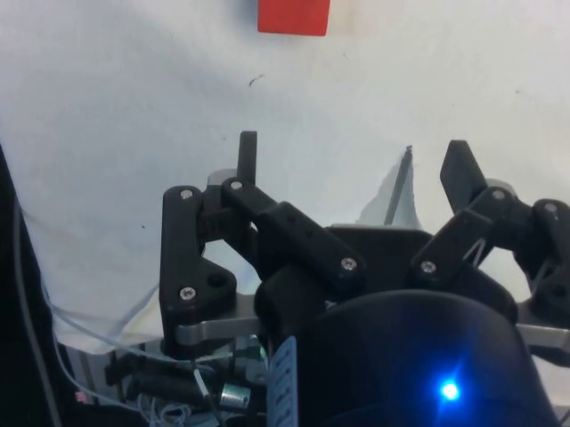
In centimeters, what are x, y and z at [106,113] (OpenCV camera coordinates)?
(-16.1, -9.8, 48.8)

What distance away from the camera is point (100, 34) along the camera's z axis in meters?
0.439

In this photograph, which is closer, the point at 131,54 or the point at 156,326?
the point at 131,54

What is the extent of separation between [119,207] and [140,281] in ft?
0.372

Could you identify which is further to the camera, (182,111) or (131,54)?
(182,111)

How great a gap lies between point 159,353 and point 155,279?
0.142m

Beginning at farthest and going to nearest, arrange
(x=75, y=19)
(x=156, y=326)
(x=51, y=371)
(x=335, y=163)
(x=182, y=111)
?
(x=51, y=371) → (x=156, y=326) → (x=335, y=163) → (x=182, y=111) → (x=75, y=19)

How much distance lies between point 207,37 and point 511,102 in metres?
0.266

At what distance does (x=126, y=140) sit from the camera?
19.94 inches

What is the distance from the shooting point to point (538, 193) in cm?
54.3

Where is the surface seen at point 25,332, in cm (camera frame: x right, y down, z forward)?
(-36.8, 15.4, 76.9)

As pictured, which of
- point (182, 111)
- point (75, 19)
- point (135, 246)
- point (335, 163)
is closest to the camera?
point (75, 19)

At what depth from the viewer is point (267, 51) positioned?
446mm

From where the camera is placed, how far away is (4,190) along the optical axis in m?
0.560

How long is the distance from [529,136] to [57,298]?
0.550 meters

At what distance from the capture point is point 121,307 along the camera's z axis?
0.668m

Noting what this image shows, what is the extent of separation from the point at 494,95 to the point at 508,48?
42 millimetres

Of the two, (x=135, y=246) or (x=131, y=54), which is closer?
(x=131, y=54)

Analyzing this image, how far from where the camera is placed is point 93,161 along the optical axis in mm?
523

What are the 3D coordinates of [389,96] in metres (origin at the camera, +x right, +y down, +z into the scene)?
(0.090, -0.111, 0.473)

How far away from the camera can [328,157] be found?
1.693ft

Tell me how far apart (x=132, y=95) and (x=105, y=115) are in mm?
34

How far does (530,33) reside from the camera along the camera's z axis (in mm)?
435
